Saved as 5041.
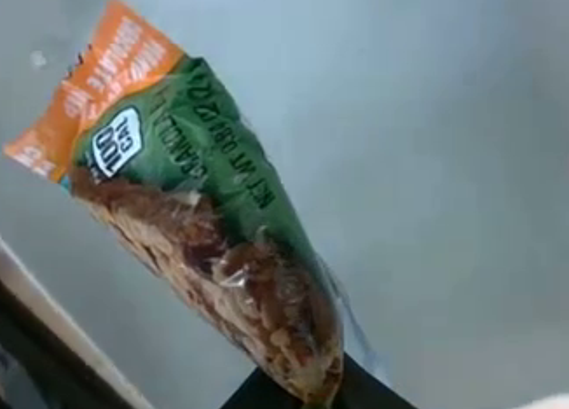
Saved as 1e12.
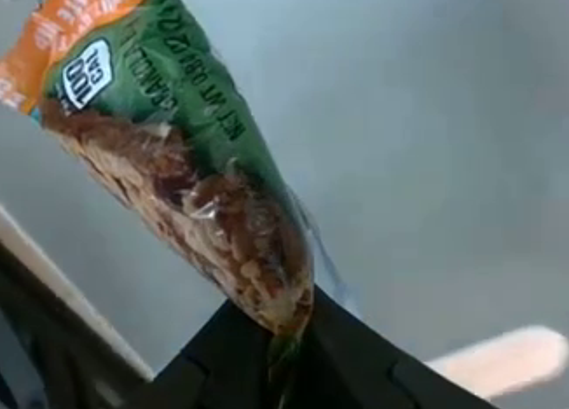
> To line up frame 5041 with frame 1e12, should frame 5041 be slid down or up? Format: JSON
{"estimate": "up"}
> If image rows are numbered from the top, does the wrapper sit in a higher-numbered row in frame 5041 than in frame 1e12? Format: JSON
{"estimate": "yes"}
